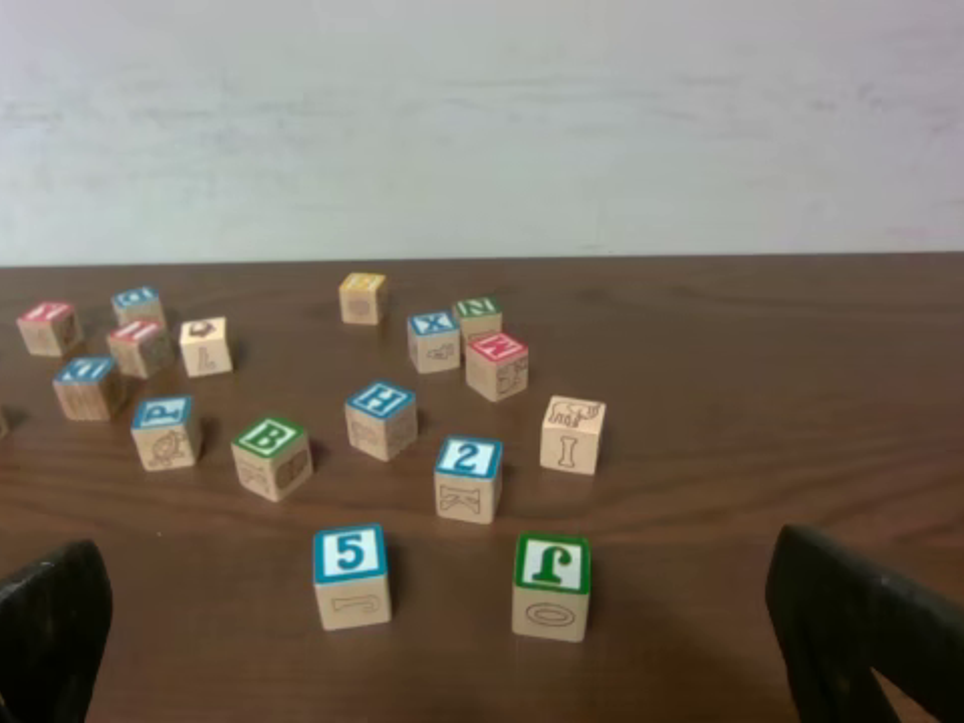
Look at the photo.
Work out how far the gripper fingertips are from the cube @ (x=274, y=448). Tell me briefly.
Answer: About 25.4 cm straight-line.
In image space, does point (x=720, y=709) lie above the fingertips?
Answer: No.
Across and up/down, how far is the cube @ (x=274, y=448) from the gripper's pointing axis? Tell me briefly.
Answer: Move 8.0 cm to the left and 11.1 cm down.
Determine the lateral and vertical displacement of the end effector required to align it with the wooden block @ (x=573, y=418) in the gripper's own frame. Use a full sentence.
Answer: The gripper should go 7.7 cm to the right and 10.3 cm down.
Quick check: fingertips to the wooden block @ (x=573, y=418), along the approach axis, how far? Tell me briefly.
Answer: Something like 23.2 cm.
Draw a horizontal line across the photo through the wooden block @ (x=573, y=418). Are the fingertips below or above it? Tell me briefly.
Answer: The fingertips appear below the wooden block @ (x=573, y=418) in the photo.
